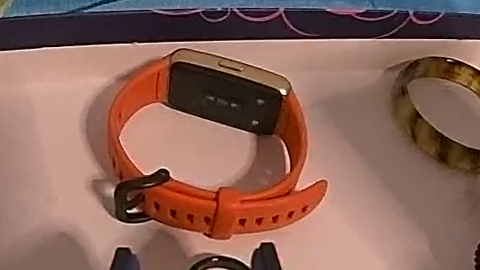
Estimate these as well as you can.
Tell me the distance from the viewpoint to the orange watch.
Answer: 187 millimetres
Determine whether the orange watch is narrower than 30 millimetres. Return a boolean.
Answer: false
